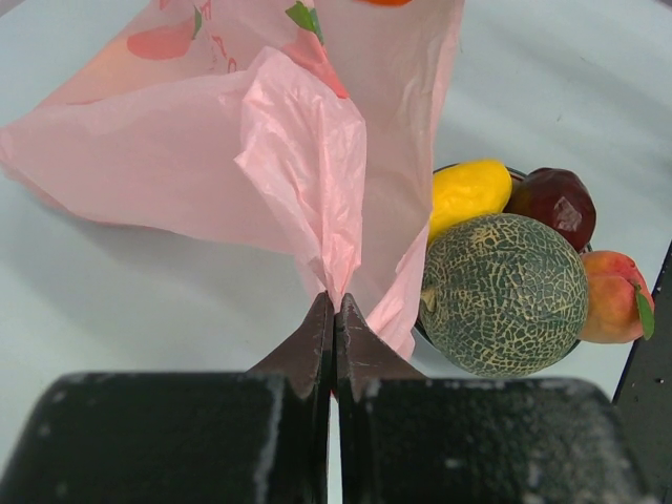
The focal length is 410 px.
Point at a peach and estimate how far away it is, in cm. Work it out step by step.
Location: (614, 277)
Edges: (616, 342), (618, 253)
Apparent span = sqrt((618 - 616)**2 + (342 - 253)**2) = 89 px
Actual span ~ 7.0 cm
Depth = focal length * actual span / apparent span = 410 * 7.0 / 89 = 32.2 cm
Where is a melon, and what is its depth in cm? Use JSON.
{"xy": [505, 301], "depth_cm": 25.2}
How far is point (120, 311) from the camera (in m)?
0.34
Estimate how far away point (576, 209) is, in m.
0.34
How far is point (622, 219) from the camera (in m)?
0.43
